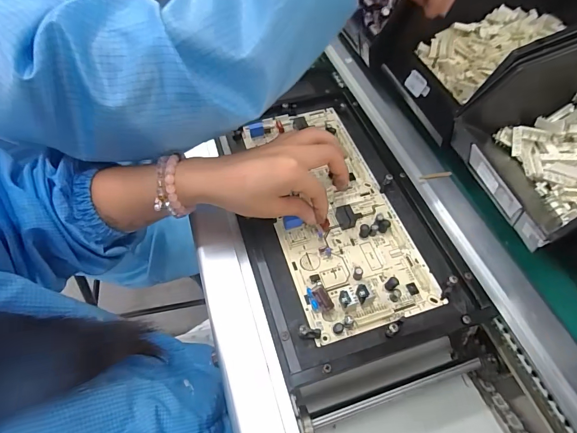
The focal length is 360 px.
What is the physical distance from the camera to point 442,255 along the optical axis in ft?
1.172

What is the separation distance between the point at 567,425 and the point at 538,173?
0.749 feet

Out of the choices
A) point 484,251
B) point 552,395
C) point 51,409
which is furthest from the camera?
point 484,251

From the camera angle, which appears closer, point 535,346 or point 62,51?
point 62,51

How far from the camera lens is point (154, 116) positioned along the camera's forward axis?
0.281 meters

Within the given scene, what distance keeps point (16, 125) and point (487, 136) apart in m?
0.454

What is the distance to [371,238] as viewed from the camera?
368 mm

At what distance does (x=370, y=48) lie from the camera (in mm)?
477

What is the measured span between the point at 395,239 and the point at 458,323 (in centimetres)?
9.8

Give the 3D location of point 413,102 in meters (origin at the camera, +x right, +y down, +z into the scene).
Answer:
(0.150, -0.137, 0.427)

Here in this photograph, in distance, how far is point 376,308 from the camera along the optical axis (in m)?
0.326

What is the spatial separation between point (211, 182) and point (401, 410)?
1.026ft

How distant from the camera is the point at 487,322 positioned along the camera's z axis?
32.5 centimetres

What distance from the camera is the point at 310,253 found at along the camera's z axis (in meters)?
0.360

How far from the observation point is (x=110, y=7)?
0.274 m

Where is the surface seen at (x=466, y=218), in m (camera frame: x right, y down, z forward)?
(0.193, 0.003, 0.384)

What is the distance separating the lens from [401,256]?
1.171ft

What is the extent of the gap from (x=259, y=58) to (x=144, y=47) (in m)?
0.085

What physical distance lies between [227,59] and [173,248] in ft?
1.390

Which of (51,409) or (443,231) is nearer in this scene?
(51,409)

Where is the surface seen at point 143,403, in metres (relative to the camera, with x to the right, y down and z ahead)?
(-0.103, 0.132, 0.251)

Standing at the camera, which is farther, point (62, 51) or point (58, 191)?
point (58, 191)

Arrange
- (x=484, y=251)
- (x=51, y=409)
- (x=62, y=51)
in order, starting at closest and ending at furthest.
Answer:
(x=51, y=409)
(x=62, y=51)
(x=484, y=251)
